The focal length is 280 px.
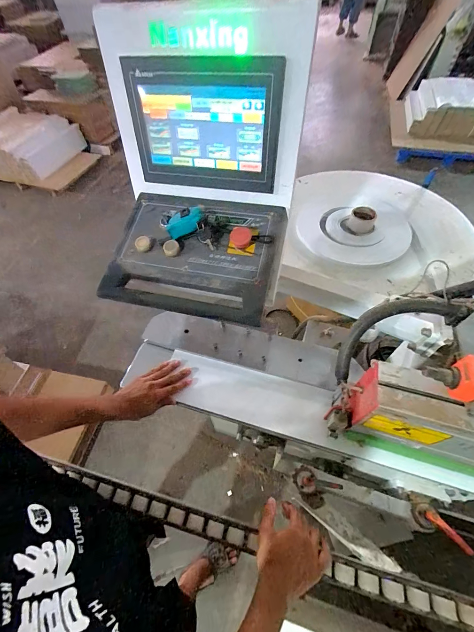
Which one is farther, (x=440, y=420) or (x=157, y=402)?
(x=157, y=402)

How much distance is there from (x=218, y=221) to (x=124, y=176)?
2.446 m

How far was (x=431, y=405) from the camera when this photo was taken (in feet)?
1.473

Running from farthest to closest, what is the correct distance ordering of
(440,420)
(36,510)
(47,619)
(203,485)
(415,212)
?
(203,485) > (415,212) > (440,420) > (36,510) > (47,619)

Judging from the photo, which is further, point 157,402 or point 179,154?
point 157,402

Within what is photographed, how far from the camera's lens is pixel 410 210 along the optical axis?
1107mm

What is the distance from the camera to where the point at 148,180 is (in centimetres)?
61.0

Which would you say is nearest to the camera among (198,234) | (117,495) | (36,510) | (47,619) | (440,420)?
(47,619)

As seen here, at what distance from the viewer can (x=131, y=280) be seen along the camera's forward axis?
55.2cm

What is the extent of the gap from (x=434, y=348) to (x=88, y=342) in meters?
1.917

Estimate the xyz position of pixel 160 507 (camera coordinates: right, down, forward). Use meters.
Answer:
(-0.158, 0.394, 0.593)

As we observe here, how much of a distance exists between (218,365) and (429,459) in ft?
1.581

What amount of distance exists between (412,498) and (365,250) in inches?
28.31

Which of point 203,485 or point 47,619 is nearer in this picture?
point 47,619

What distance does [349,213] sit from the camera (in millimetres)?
1031

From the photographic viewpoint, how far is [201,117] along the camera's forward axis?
0.492 meters

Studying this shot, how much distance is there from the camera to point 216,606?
1.126 metres

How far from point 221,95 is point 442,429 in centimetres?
65.8

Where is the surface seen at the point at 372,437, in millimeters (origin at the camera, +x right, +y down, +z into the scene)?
(272, 244, 586)

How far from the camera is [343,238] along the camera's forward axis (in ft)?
3.306

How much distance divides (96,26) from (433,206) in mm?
1175

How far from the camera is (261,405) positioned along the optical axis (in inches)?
26.59

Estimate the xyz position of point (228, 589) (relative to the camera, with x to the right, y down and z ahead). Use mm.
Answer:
(-38, 1094, 1164)
